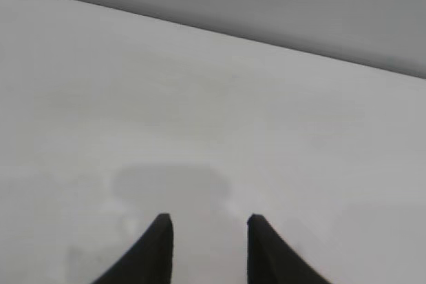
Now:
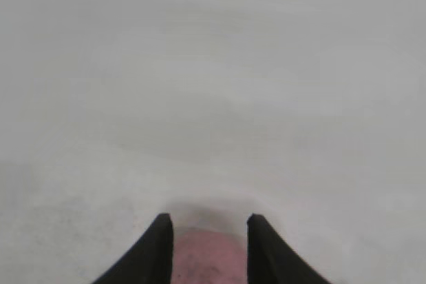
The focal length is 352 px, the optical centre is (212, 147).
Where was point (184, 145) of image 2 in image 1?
hidden
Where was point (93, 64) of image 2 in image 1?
[57, 159]
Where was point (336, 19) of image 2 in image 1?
[315, 115]
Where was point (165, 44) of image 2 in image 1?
[139, 137]
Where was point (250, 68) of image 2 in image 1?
[229, 168]
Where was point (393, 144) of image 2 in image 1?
[368, 253]
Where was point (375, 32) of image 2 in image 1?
[353, 131]
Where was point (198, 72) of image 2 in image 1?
[175, 171]
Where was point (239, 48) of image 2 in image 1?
[218, 144]
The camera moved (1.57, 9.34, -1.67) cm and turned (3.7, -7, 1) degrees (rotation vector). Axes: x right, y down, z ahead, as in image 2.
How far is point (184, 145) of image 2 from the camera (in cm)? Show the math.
Match in image 1: hidden, so can't triangulate
Estimated depth ≈ 25.9 cm
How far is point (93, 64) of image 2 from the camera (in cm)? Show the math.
Match in image 1: (57, 159)
Lens distortion: small
Without the rotation = (57, 159) rotated by (-3.7, 7, -1) degrees = (106, 183)
Shift in y = 183 - 64 = 119 px
Pixels from centre = 183 - 147 = 36 px
Depth = (focal length * move down - pixels from centre * move ahead) / shift = (352 * 9.34 - 36 * (-1.67)) / 119 = (3287.68 - (-60.12)) / 119 = 3347.8 / 119 = 28.1 cm
